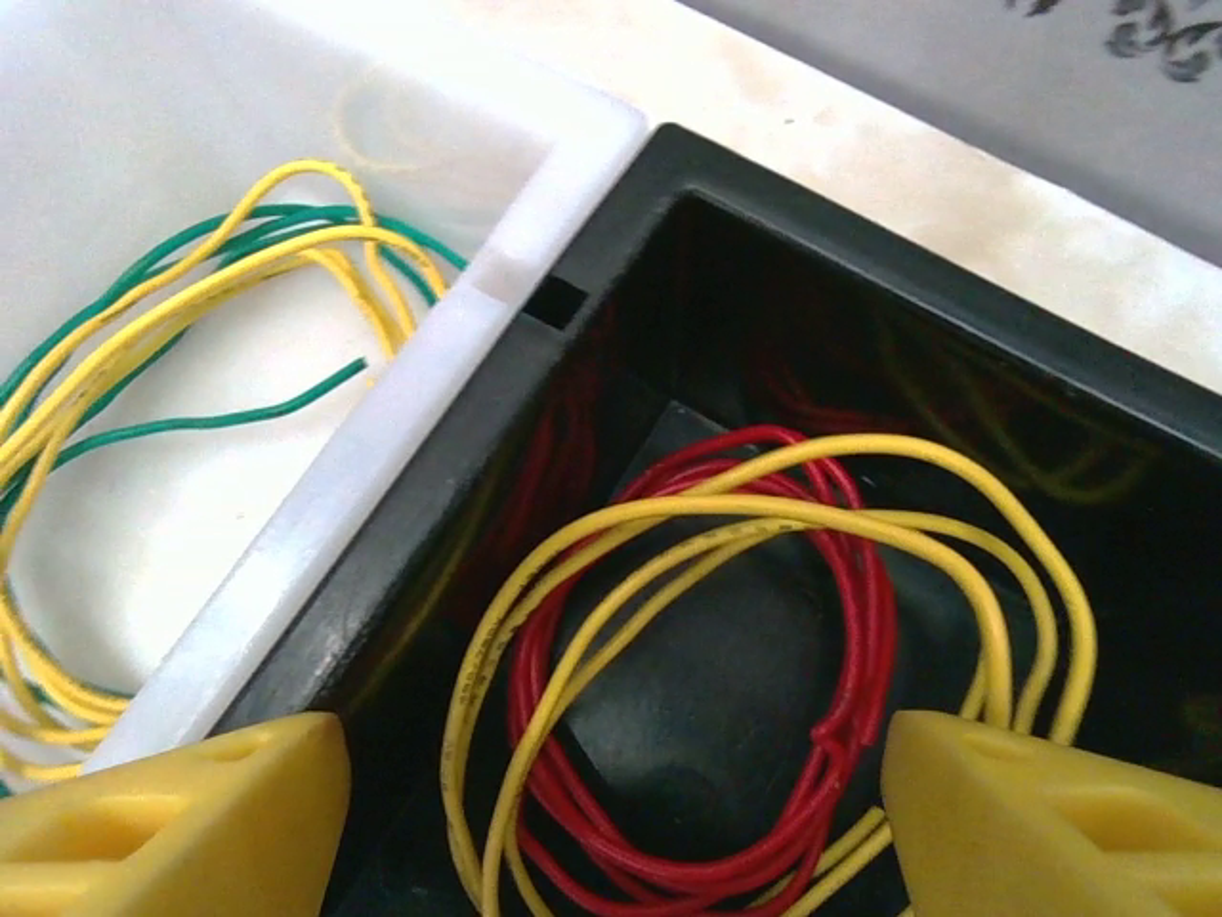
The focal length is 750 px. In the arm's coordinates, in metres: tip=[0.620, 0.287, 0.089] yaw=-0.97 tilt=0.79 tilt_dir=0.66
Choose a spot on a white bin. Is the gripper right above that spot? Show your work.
White bin: at (340, 488)
Where the gripper would land: (633, 743)
Offset right in the picture ≈ -0.035 m
Offset up in the picture ≈ 0.032 m
Picture right, in the arm's axes = (cos(yaw), sin(yaw)) = (cos(-0.97), sin(-0.97)) = (0.565, -0.825)
Picture up, in the arm's axes = (-sin(yaw), cos(yaw)) = (0.825, 0.565)
Move = offset right * picture right + offset up * picture up = -0.035 * (0.565, -0.825) + 0.032 * (0.825, 0.565) = (0.007, 0.047) m
New position = tip + move = (0.620, 0.287) + (0.007, 0.047) = (0.627, 0.334) m
Length of the move = sqrt(0.007^2 + 0.047^2) = 0.048 m
Lined up (within 0.02 m)? 0.048 >= 0.02, so no
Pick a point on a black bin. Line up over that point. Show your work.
Black bin: at (860, 251)
Where the gripper would land: (633, 743)
Offset right in the picture ≈ 0.036 m
Offset up in the picture ≈ 0.066 m
Picture right, in the arm's axes = (cos(yaw), sin(yaw)) = (cos(-0.97), sin(-0.97)) = (0.565, -0.825)
Picture up, in the arm's axes = (-sin(yaw), cos(yaw)) = (0.825, 0.565)
Move = offset right * picture right + offset up * picture up = 0.036 * (0.565, -0.825) + 0.066 * (0.825, 0.565) = (0.075, 0.008) m
New position = tip + move = (0.620, 0.287) + (0.075, 0.008) = (0.695, 0.295) m
Length of the move = sqrt(0.075^2 + 0.008^2) = 0.075 m
Lined up before the move (within 0.02 m)? 0.075 >= 0.02, so no
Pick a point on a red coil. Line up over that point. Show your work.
Red coil: at (869, 612)
Where the gripper would land: (633, 743)
Offset right in the picture ≈ 0.048 m
Offset up in the picture ≈ 0.024 m
Picture right, in the arm's axes = (cos(yaw), sin(yaw)) = (cos(-0.97), sin(-0.97)) = (0.565, -0.825)
Picture up, in the arm's axes = (-sin(yaw), cos(yaw)) = (0.825, 0.565)
Move = offset right * picture right + offset up * picture up = 0.048 * (0.565, -0.825) + 0.024 * (0.825, 0.565) = (0.047, -0.026) m
New position = tip + move = (0.620, 0.287) + (0.047, -0.026) = (0.667, 0.261) m
Length of the move = sqrt(0.047^2 + (-0.026)^2) = 0.054 m
Lined up before the move (within 0.02 m)? 0.054 >= 0.02, so no
